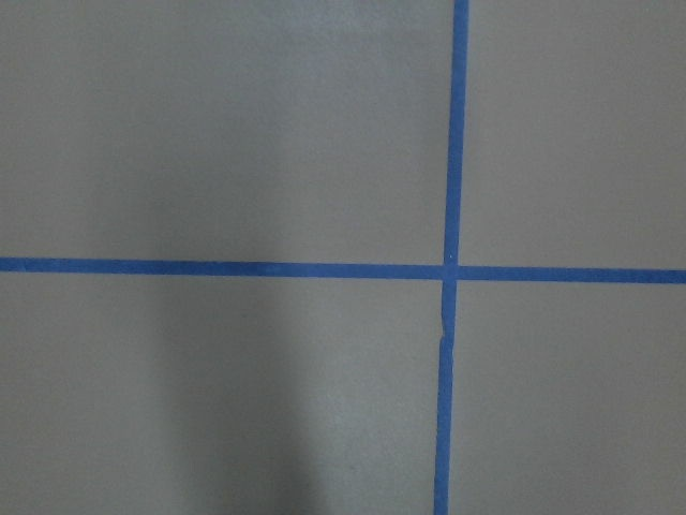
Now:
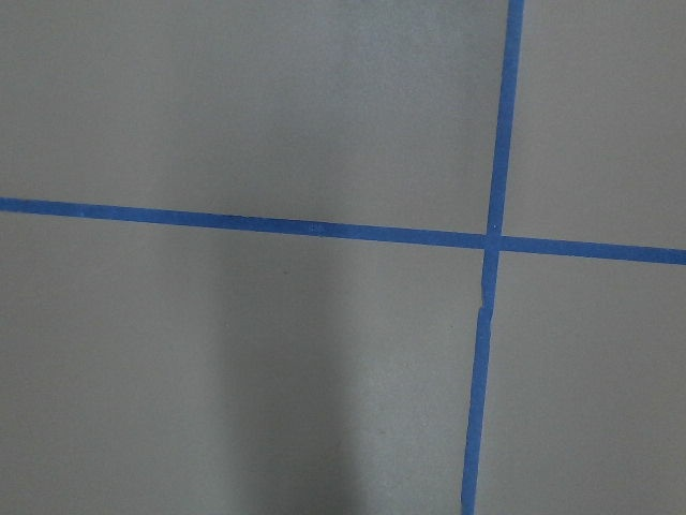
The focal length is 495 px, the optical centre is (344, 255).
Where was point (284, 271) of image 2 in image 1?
[242, 314]
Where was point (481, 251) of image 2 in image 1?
[439, 281]
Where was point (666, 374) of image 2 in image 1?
[622, 390]
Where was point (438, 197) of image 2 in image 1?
[394, 230]
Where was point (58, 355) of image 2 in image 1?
[8, 416]
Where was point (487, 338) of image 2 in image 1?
[449, 367]
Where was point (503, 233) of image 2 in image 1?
[459, 263]
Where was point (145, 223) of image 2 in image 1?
[91, 273]
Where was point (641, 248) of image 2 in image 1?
[593, 269]
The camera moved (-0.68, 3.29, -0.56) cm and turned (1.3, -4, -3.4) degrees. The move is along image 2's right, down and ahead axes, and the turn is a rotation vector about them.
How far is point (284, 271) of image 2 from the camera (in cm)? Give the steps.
In image 1: (242, 314)
Lens distortion: small
Corrected for the turn = (242, 314) rotated by (-1.3, 4, 3.4) degrees = (274, 320)
Disparity in y = 320 - 271 = 49 px
Pixels from centre = 320 - 255 = 65 px
Depth = (focal length * move down - pixels from centre * move ahead) / disparity = (495 * 3.29 - 65 * (-0.56)) / 49 = (1628.55 - (-36.4)) / 49 = 1664.95 / 49 = 34.0 cm
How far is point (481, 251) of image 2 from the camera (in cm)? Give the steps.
In image 1: (439, 281)
Lens distortion: small
Corrected for the turn = (439, 281) rotated by (-1.3, 4, 3.4) degrees = (473, 300)
Disparity in y = 300 - 251 = 49 px
Pixels from centre = 300 - 255 = 45 px
Depth = (focal length * move down - pixels from centre * move ahead) / disparity = (495 * 3.29 - 45 * (-0.56)) / 49 = (1628.55 - (-25.2)) / 49 = 1653.75 / 49 = 33.8 cm
